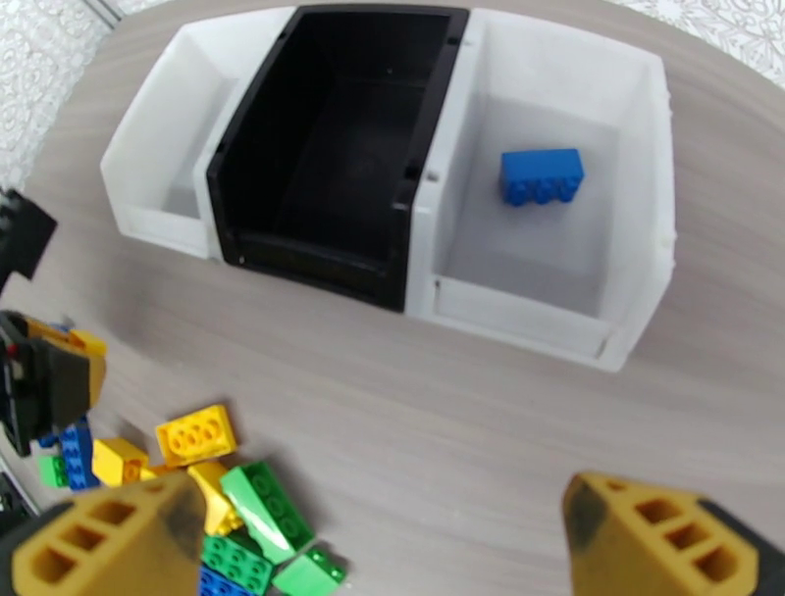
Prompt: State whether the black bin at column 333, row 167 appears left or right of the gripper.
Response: Left.

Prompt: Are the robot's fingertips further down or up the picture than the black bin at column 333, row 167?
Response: Down.

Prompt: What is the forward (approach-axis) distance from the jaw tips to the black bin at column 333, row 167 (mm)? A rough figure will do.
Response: 228 millimetres.

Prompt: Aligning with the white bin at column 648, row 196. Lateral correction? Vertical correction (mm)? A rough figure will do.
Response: Right 125 millimetres, up 54 millimetres.

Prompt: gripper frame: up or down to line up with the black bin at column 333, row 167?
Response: Up.

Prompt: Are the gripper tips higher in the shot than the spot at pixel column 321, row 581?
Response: Yes.

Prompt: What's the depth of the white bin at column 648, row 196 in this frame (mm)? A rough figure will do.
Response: 167 millimetres.

